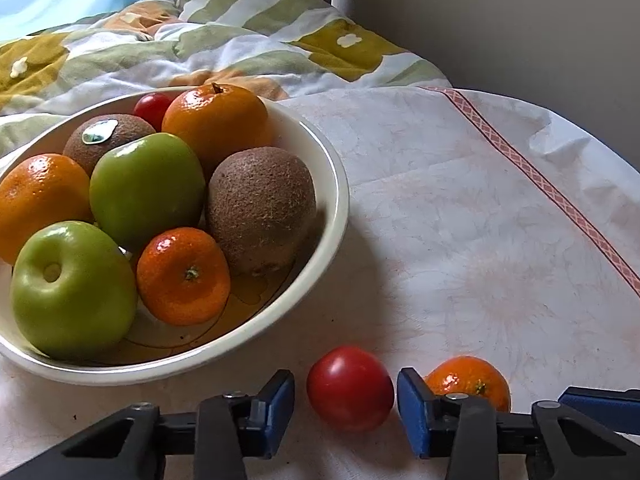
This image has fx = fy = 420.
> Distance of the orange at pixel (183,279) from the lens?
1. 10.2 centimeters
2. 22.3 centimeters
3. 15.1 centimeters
3
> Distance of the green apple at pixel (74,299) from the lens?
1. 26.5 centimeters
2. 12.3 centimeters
2
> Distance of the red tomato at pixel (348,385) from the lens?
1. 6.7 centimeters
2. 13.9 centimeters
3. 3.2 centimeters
2
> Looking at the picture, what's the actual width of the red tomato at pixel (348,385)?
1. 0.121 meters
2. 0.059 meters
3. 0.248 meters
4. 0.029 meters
4
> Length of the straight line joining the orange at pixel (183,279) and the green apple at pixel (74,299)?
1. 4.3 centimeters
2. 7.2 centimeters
1
